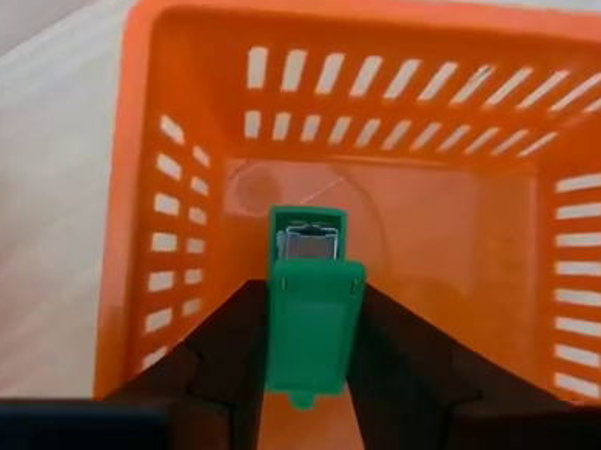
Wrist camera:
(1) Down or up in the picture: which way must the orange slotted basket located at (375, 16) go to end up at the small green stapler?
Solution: down
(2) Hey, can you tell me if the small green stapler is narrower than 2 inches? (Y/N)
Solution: Y
